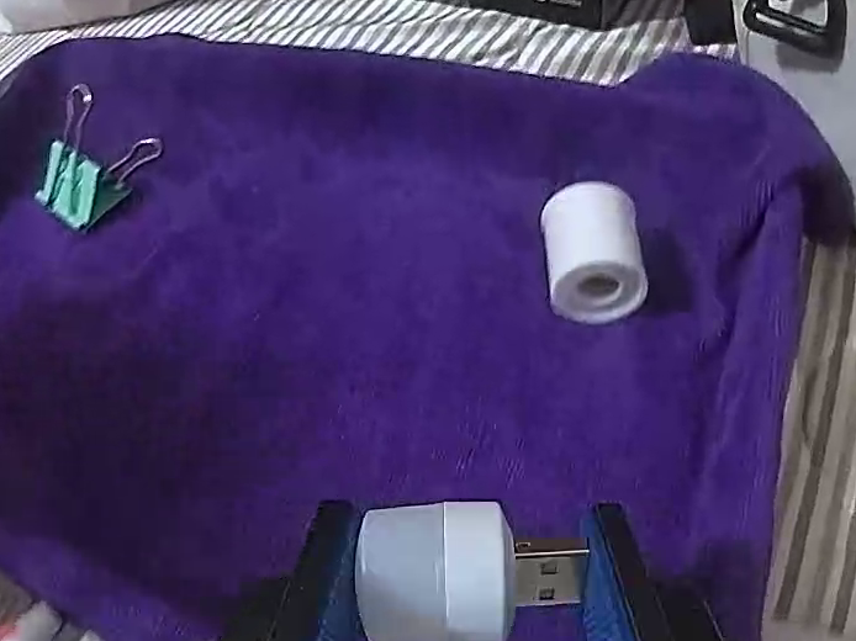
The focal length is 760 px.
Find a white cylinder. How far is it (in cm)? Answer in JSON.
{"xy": [596, 279], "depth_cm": 21.9}
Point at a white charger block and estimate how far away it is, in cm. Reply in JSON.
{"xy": [432, 568], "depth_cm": 10.5}
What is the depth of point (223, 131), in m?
0.296
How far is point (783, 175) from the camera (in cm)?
21.2
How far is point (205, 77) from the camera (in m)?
0.292
